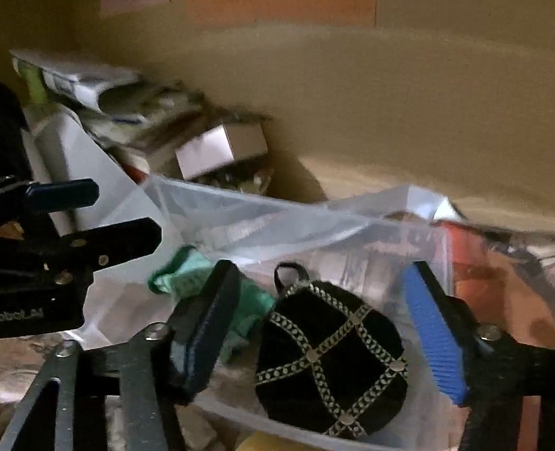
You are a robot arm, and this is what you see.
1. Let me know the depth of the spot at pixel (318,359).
0.18 metres
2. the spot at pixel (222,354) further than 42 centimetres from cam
no
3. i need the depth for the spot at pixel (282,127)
0.34 metres
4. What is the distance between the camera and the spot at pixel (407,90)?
0.25 metres
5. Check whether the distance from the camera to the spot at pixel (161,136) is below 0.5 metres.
yes
